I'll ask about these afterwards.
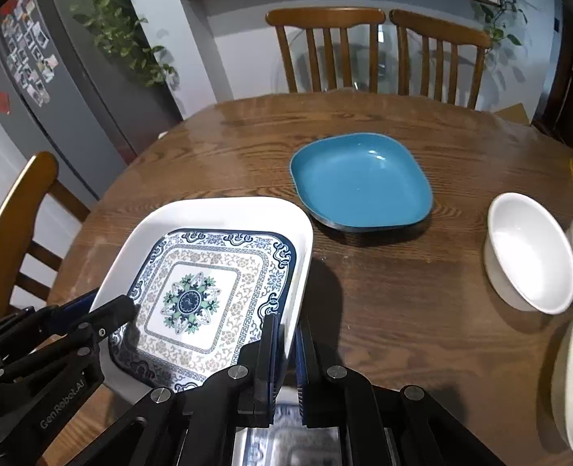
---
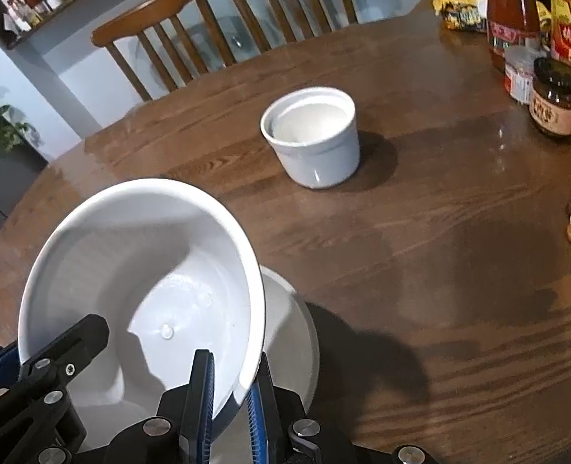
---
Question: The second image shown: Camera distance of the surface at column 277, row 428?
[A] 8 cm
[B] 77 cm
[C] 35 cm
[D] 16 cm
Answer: [A] 8 cm

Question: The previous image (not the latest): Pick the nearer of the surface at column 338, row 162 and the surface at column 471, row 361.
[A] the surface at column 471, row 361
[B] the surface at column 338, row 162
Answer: [A] the surface at column 471, row 361

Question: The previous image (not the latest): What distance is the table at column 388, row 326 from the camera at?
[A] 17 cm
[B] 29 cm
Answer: [A] 17 cm

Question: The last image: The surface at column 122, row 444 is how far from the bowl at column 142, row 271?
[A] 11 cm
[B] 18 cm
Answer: [A] 11 cm

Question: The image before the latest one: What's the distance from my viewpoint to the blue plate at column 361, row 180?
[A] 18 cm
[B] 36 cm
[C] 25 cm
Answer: [C] 25 cm

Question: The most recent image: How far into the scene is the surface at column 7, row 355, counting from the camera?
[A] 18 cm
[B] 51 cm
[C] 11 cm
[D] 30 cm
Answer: [C] 11 cm

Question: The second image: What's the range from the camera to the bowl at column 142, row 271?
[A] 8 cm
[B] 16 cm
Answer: [B] 16 cm

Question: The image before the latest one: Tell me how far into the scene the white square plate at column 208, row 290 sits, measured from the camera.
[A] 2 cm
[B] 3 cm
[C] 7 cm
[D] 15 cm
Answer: [D] 15 cm

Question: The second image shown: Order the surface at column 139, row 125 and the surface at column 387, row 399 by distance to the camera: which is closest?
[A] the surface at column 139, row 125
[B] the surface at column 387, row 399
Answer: [B] the surface at column 387, row 399

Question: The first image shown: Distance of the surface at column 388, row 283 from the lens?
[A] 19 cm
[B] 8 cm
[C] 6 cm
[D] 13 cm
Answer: [A] 19 cm

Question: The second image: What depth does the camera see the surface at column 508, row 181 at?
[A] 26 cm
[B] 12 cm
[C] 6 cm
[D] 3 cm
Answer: [A] 26 cm

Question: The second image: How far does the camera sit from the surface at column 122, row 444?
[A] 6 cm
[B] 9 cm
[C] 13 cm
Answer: [A] 6 cm

